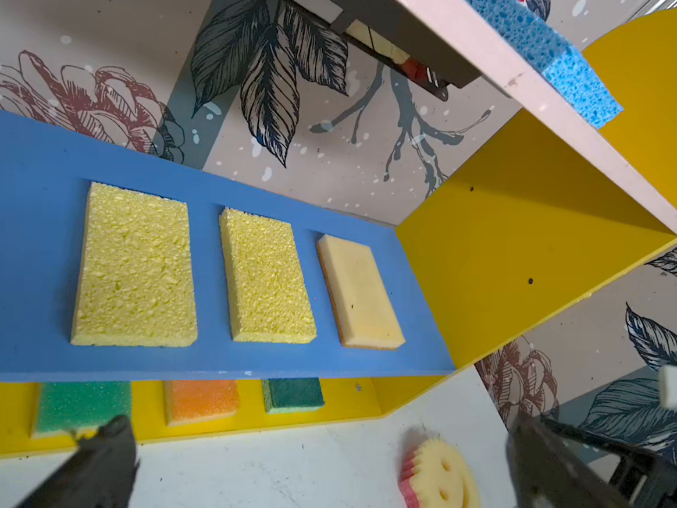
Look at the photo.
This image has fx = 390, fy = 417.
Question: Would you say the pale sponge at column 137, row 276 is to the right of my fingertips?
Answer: nope

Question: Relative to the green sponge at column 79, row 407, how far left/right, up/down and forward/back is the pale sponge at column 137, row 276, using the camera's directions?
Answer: 2.6 inches to the right, 4.2 inches up and 1.6 inches back

